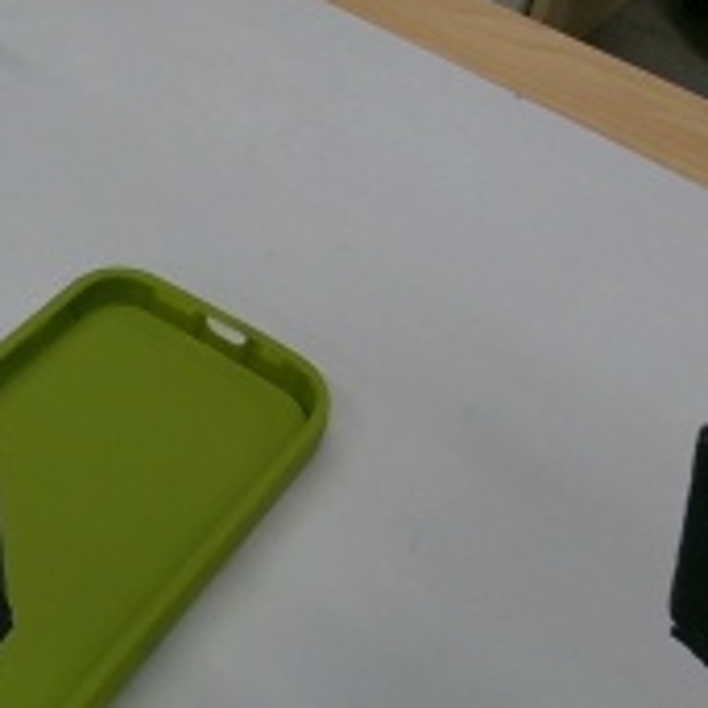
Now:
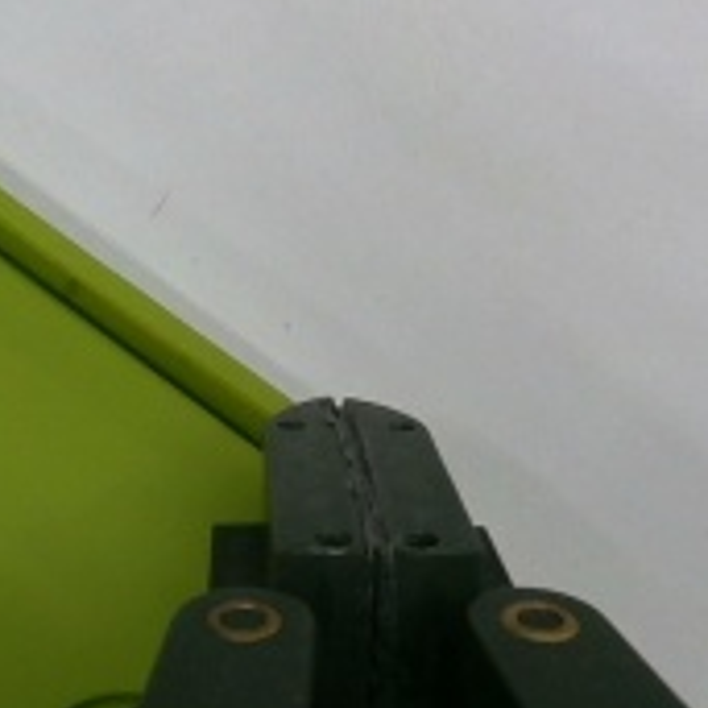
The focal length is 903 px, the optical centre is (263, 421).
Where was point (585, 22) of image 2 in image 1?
[662, 400]
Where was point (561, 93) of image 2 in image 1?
[655, 448]
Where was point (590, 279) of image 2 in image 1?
hidden
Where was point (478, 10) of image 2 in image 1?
[591, 399]
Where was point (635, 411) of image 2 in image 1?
out of view
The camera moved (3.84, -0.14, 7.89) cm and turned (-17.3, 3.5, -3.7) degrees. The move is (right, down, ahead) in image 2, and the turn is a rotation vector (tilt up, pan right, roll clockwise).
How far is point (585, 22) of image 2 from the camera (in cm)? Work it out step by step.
Match in image 1: (662, 400)
Lens distortion: small
Corrected for the turn = (662, 400) rotated by (17.3, -3.5, 3.7) degrees = (625, 146)
Parallax in y = 146 - 22 = 124 px
Pixels from centre = 146 - 421 = -275 px
Depth = (focal length * move down - pixels from centre * move ahead) / parallax = (903 * (-0.14) - (-275) * 7.89) / 124 = (-126.42 - (-2169.75)) / 124 = 2043.33 / 124 = 16.5 cm
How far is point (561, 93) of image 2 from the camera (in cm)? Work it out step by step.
Match in image 1: (655, 448)
Lens distortion: small
Corrected for the turn = (655, 448) rotated by (17.3, -3.5, 3.7) degrees = (609, 196)
Parallax in y = 196 - 93 = 103 px
Pixels from centre = 196 - 421 = -225 px
Depth = (focal length * move down - pixels from centre * move ahead) / parallax = (903 * (-0.14) - (-225) * 7.89) / 103 = (-126.42 - (-1775.25)) / 103 = 1648.83 / 103 = 16.0 cm
